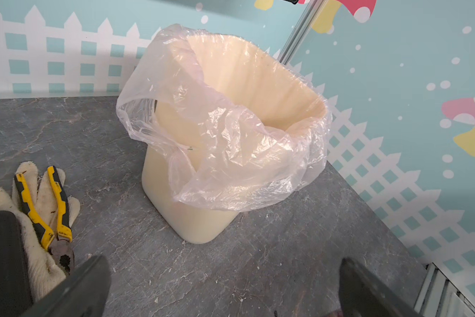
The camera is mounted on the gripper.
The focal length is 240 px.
What's the distance from the claw tips to the bin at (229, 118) in centimetres?
It measures 13.3 centimetres.
